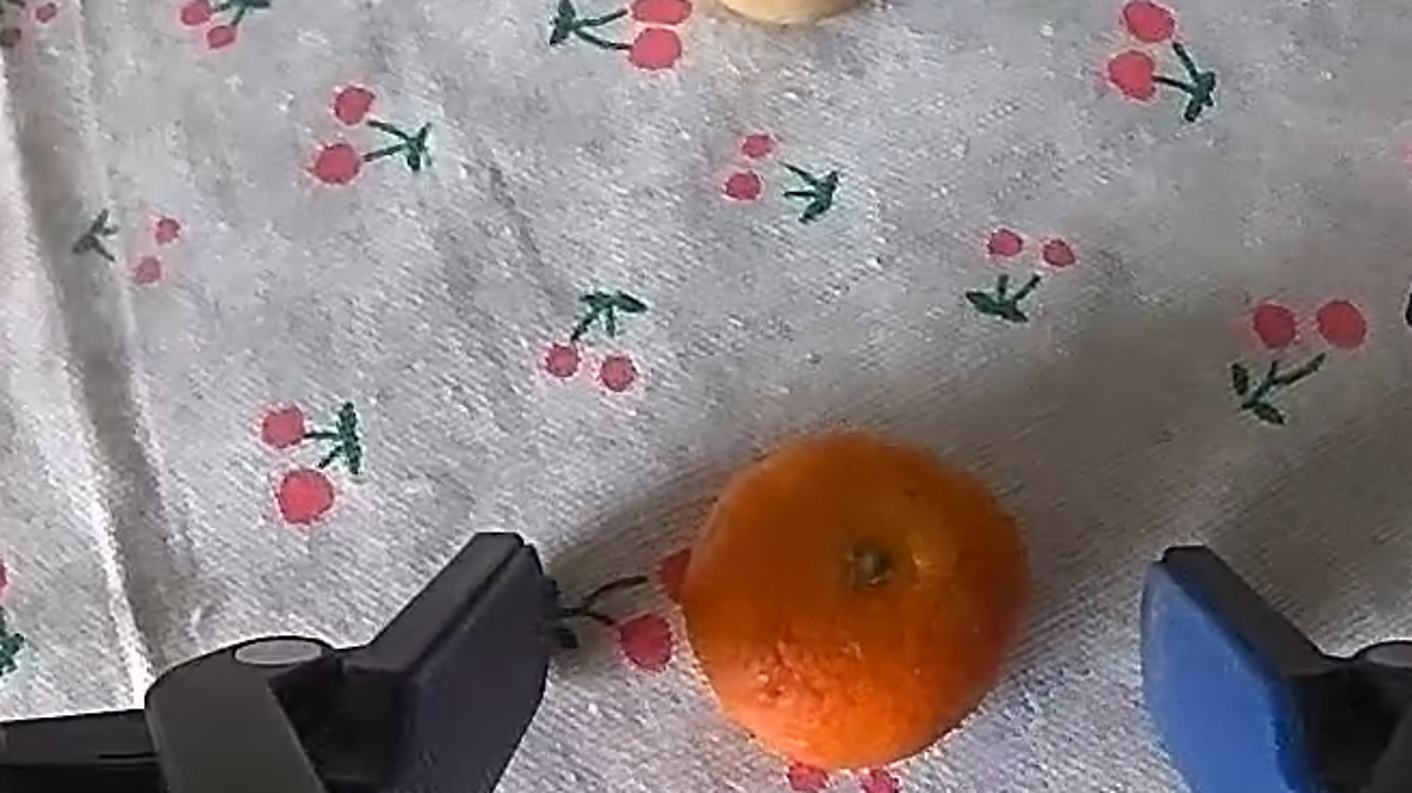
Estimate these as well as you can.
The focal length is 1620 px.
For the mandarin at pixel [854, 602], the width is 30 mm.
The photo places the mandarin at pixel [854, 602] at a depth of 138 mm.
